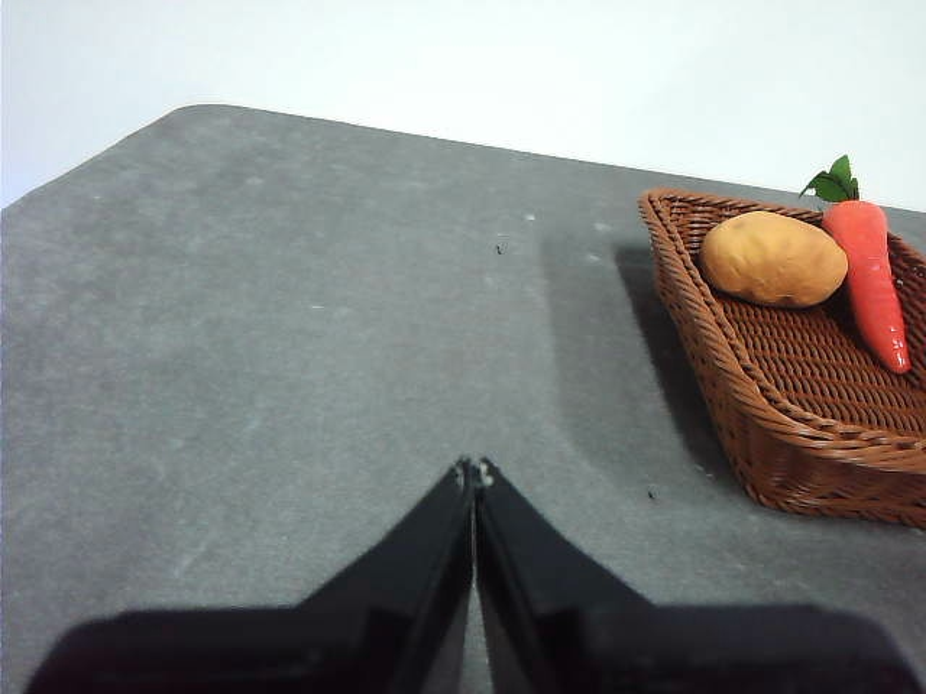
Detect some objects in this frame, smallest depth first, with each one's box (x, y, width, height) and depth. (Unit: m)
1. brown wicker basket: [640, 189, 286, 339]; 0.260 m
2. brown potato: [700, 211, 148, 97]; 0.431 m
3. orange carrot: [804, 156, 106, 217]; 0.451 m

